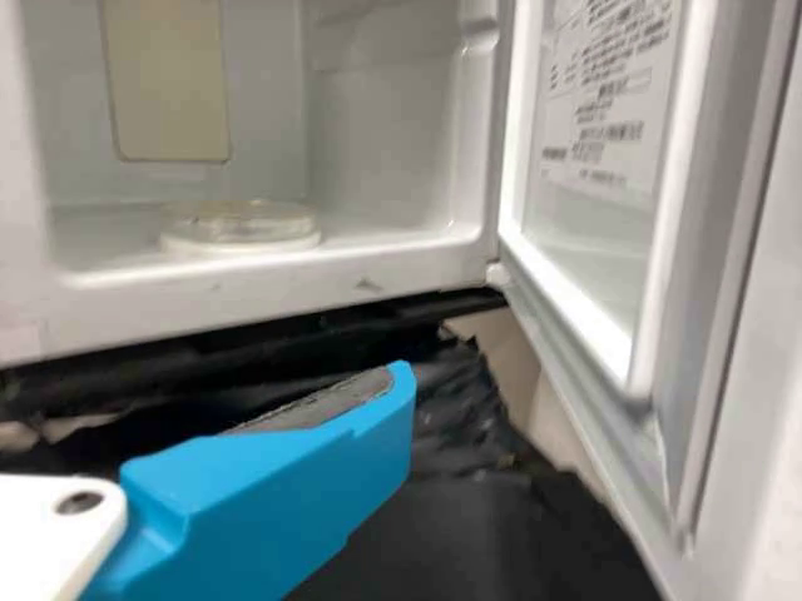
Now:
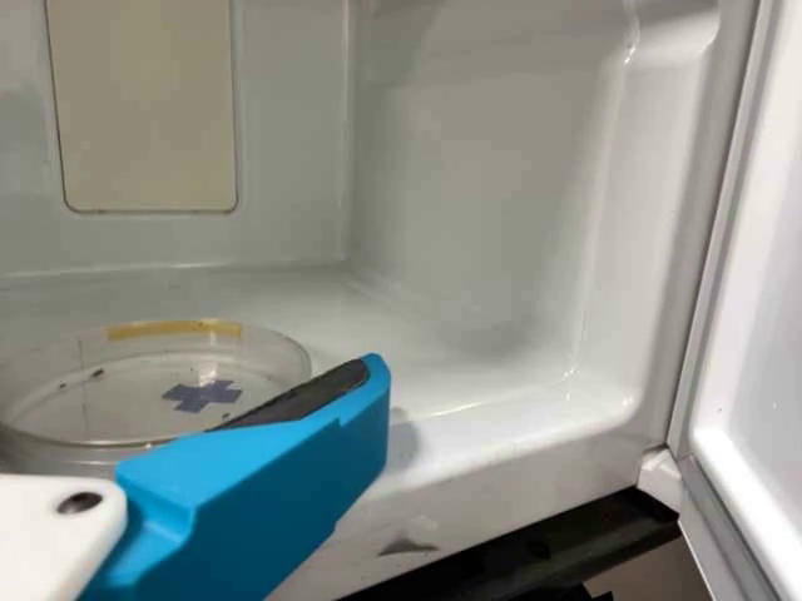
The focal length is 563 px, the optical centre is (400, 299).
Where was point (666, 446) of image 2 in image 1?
[499, 259]
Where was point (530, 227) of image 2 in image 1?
[423, 149]
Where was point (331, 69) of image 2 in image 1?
[292, 66]
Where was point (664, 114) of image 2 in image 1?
[480, 79]
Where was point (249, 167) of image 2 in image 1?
[239, 131]
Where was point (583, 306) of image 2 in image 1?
[452, 187]
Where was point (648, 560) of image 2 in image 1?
[492, 315]
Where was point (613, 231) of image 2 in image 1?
[463, 142]
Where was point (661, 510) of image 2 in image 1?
[498, 295]
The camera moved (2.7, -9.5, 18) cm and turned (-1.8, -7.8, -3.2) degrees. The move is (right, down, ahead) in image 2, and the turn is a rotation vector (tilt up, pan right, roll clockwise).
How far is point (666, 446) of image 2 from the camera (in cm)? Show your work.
Match in image 1: (499, 259)
Lens distortion: small
Without the rotation = (499, 259) rotated by (1.8, 7.8, 3.2) degrees = (584, 247)
Shift in y = 247 - 446 = -199 px
Pixels from centre = 247 - 299 = -52 px
Depth = (focal length × move down - pixels from centre × move ahead) / shift = (563 × (-9.5) - (-52) × 18) / (-199) = (-5348.5 - (-936)) / (-199) = -4412.5 / (-199) = 22.2 cm
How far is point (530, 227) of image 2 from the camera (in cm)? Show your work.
Match in image 1: (423, 149)
Lens distortion: small
Without the rotation = (423, 149) rotated by (1.8, 7.8, 3.2) degrees = (510, 131)
Shift in y = 131 - 227 = -96 px
Pixels from centre = 131 - 299 = -168 px
Depth = (focal length × move down - pixels from centre × move ahead) / shift = (563 × (-9.5) - (-168) × 18) / (-96) = (-5348.5 - (-3024)) / (-96) = -2324.5 / (-96) = 24.2 cm
